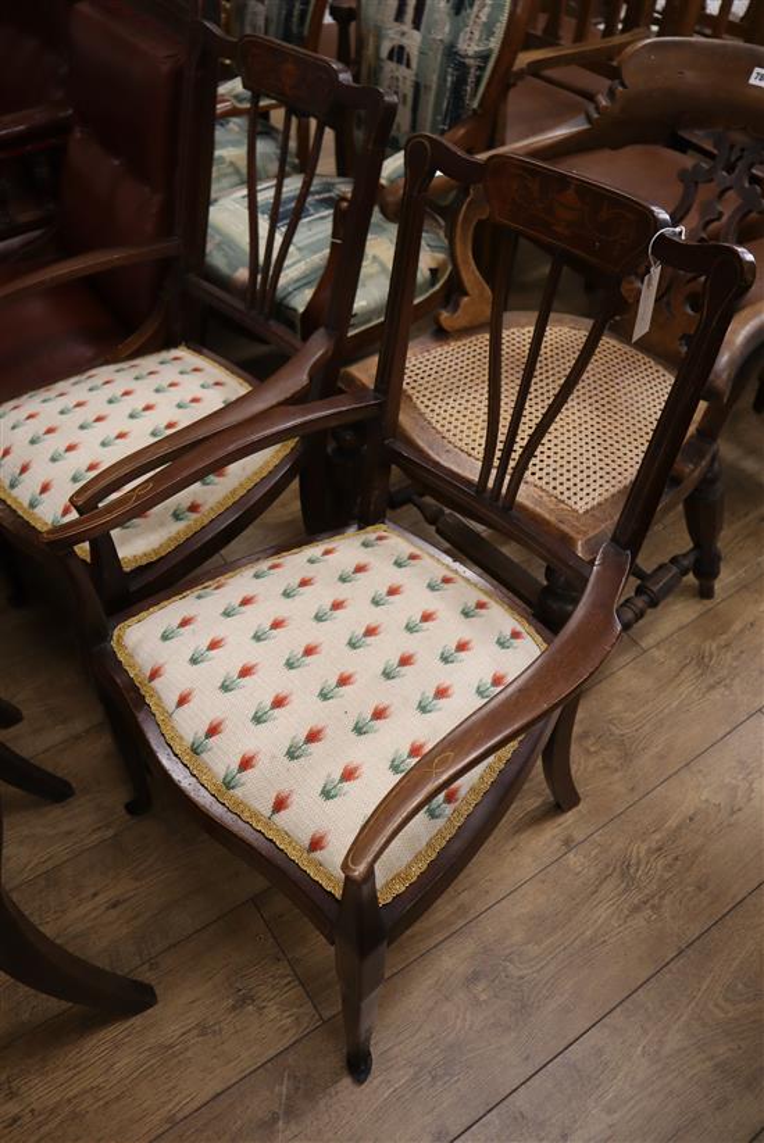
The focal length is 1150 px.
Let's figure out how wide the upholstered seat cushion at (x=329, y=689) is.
16 inches
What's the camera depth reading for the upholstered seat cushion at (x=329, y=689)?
47 inches
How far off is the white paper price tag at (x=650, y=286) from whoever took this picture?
45 inches
